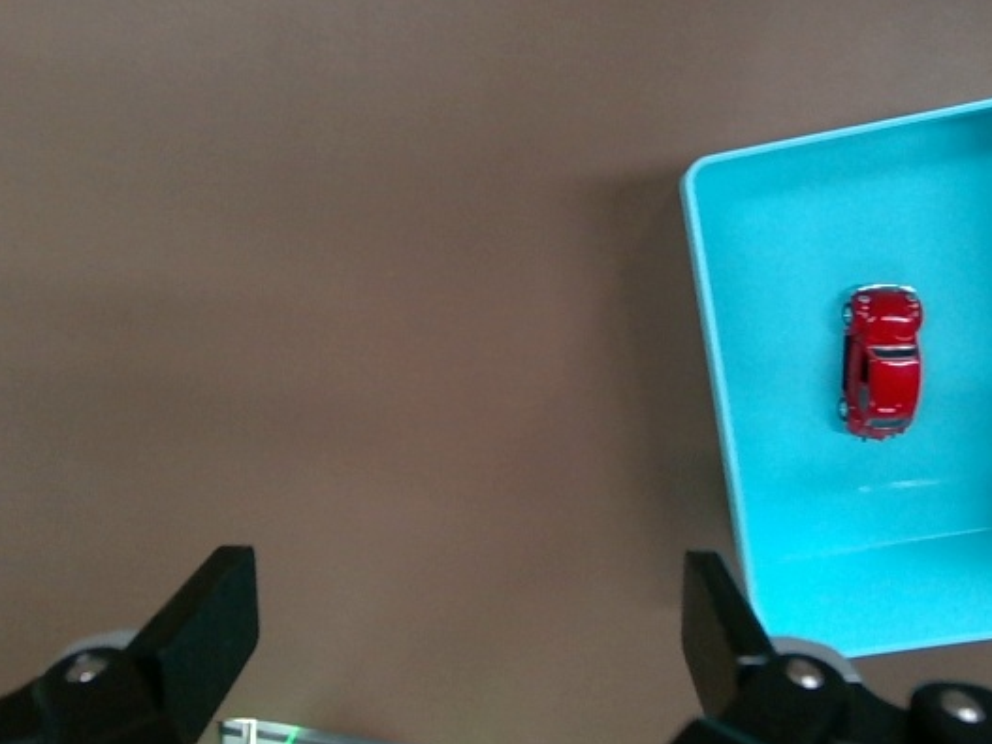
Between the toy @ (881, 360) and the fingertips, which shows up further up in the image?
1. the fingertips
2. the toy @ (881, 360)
2.
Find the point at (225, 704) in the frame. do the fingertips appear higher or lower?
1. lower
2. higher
2.
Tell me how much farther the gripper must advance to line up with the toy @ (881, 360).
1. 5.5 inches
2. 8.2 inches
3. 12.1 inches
3.
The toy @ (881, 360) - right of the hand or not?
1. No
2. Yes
2.
